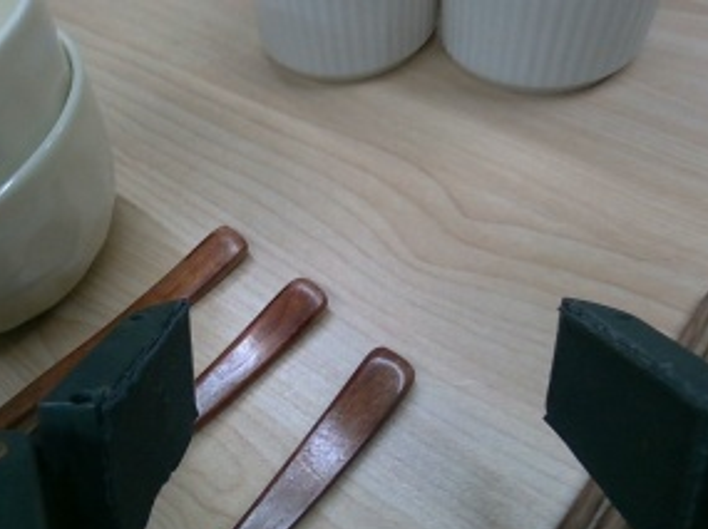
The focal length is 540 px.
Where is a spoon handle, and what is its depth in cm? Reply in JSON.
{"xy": [373, 391], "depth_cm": 15.5}
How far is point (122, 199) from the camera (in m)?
0.222
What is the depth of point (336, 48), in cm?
22.6
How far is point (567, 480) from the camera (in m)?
0.140
